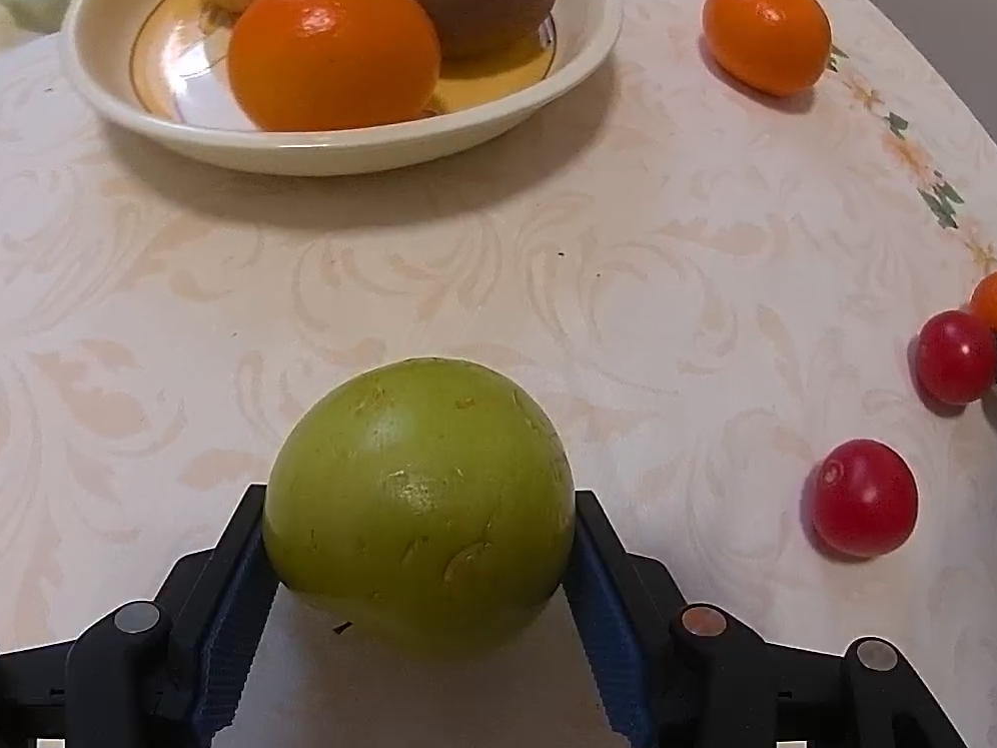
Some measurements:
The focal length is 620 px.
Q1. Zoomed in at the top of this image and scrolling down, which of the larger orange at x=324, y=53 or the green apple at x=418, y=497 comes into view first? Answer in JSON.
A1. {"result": "the larger orange"}

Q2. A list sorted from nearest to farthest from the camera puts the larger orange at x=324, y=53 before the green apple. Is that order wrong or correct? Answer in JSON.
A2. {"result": "wrong"}

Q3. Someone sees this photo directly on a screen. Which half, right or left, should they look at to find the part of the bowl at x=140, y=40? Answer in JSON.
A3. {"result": "left"}

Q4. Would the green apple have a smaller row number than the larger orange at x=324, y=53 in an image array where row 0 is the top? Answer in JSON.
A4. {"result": "no"}

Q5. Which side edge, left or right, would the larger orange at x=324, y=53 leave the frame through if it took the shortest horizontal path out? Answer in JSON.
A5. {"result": "left"}

